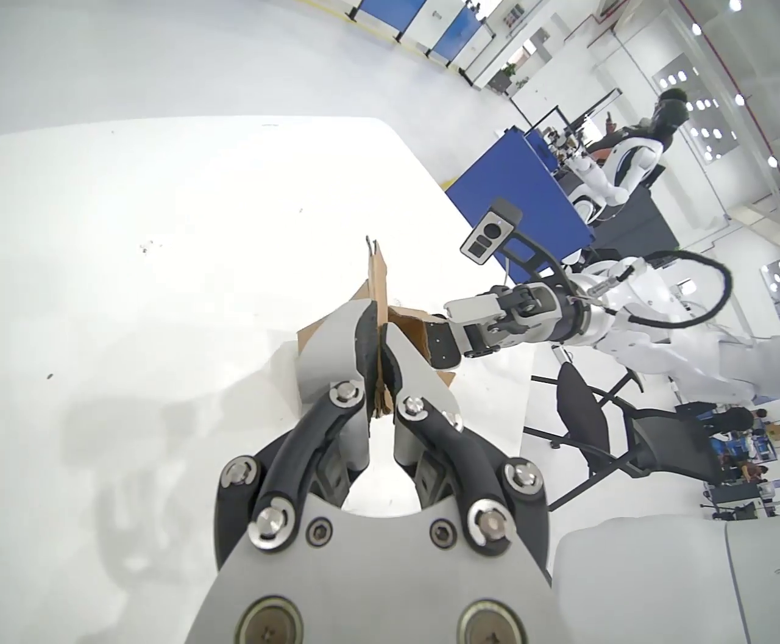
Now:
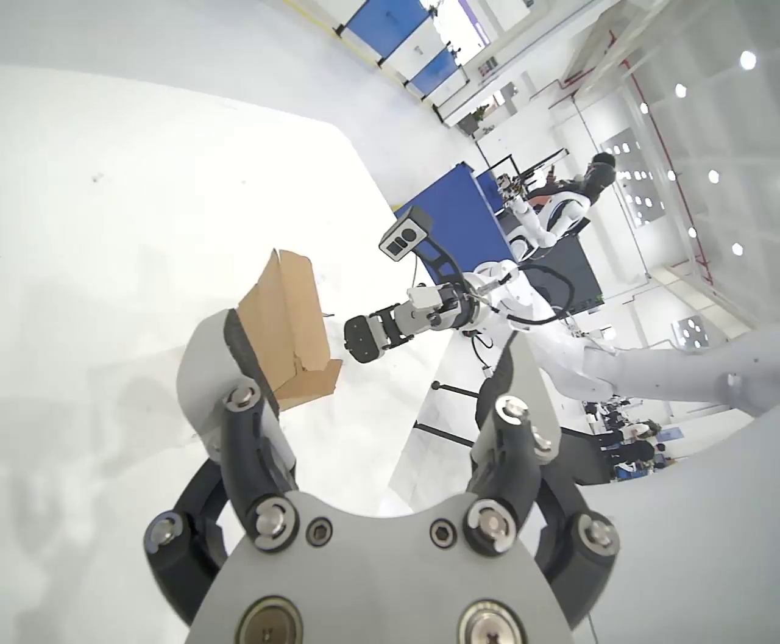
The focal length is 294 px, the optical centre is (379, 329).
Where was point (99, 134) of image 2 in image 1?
[143, 191]
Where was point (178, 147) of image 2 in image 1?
[230, 186]
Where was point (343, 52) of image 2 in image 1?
[360, 35]
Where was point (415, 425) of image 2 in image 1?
hidden
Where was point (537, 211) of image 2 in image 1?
[601, 165]
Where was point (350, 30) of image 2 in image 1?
[363, 11]
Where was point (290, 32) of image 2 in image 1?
[304, 27]
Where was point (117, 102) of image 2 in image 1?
[156, 146]
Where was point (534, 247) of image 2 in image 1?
[601, 207]
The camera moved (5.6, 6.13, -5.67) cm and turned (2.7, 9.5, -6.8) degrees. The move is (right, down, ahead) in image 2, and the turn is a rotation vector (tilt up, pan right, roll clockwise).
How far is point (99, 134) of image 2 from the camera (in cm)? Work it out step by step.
Match in image 1: (143, 191)
Lens distortion: too large to triangulate
Estimated depth ~ 26.3 cm
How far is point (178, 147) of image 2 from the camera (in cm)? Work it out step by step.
Match in image 1: (230, 186)
Lens distortion: too large to triangulate
Estimated depth ~ 33.1 cm
